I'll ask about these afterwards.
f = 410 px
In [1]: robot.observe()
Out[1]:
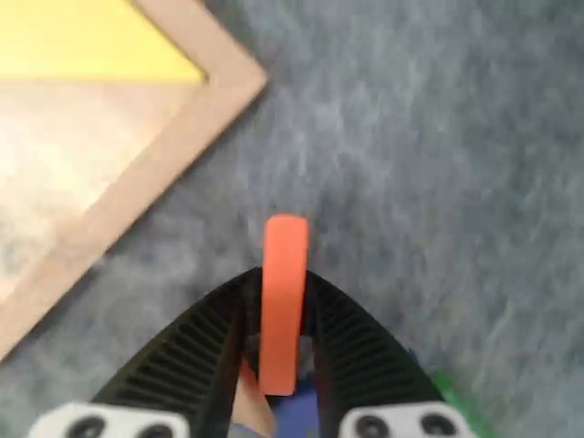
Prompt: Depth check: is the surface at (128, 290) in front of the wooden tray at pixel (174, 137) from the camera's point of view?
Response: No

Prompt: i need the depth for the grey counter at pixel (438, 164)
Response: 11.8 cm

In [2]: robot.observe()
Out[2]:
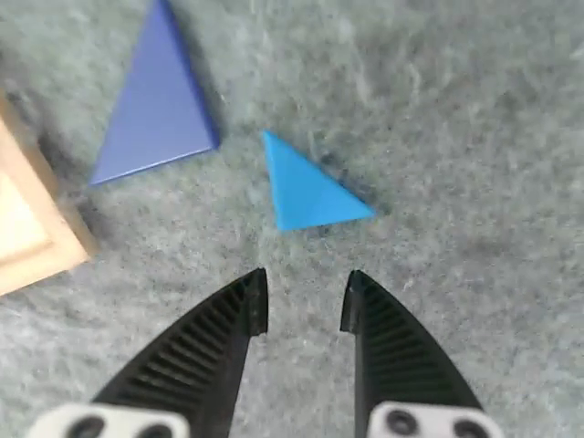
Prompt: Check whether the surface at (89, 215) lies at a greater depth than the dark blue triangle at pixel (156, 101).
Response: Yes

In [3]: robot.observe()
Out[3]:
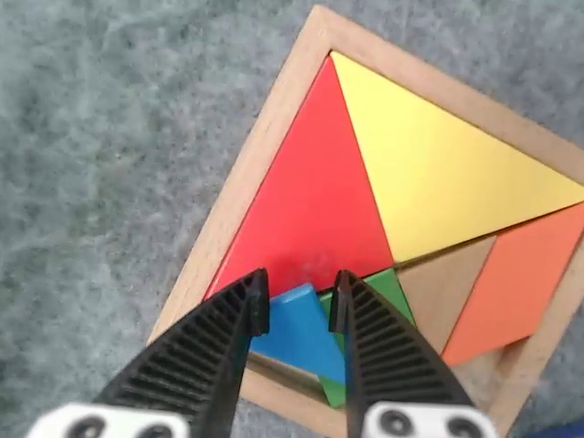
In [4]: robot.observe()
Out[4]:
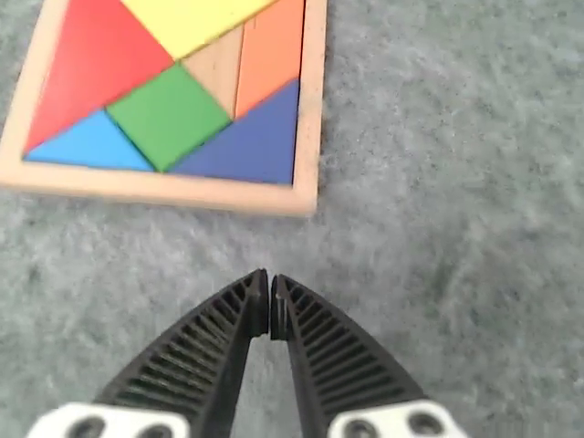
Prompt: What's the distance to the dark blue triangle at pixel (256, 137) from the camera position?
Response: 16.7 cm

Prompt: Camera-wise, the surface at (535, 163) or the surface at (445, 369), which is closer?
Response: The surface at (445, 369)

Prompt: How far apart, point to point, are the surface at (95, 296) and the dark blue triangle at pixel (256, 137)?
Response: 8.5 cm

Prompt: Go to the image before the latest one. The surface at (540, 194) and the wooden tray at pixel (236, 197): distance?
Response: 9.8 cm

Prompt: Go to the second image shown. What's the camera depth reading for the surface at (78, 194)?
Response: 15.3 cm

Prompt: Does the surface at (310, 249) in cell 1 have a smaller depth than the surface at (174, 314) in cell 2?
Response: Yes

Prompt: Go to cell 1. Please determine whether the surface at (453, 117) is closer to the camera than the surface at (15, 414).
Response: Yes

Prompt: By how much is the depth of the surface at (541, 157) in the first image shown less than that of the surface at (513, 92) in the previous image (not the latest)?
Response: 2.3 cm

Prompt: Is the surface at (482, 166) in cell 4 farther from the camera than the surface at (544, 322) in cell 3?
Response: Yes

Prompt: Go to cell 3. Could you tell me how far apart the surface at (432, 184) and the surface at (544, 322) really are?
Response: 6.0 cm

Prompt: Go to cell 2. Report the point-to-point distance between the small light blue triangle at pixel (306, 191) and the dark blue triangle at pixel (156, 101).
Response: 5.6 cm

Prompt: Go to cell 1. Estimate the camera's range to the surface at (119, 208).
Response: 10.4 cm

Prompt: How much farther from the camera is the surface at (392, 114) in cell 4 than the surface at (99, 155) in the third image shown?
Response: 4.9 cm

